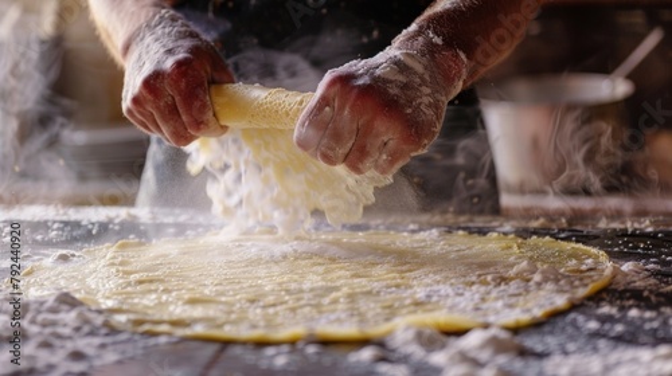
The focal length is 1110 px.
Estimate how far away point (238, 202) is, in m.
1.048
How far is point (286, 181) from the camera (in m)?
1.015
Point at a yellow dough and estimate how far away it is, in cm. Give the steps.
Pixel: (327, 284)
Edge pixels: (24, 288), (609, 279)
Span in the image = √((609 - 24)² + (288 - 279)²) = 585 px
Real span ≈ 45.0 cm
Distance = focal length × real span / span in the image = 1110 × 45.0 / 585 = 85.4 cm
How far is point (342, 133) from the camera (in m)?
0.883
